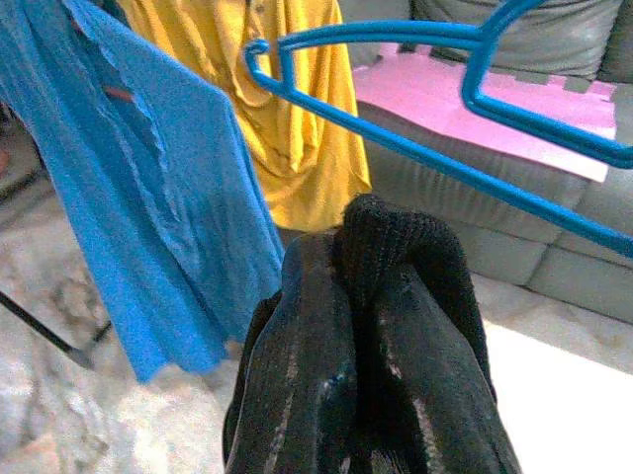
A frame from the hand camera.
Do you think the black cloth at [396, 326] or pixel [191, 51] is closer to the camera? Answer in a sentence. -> Of the two, the black cloth at [396, 326] and pixel [191, 51], the one nearest the camera is the black cloth at [396, 326].
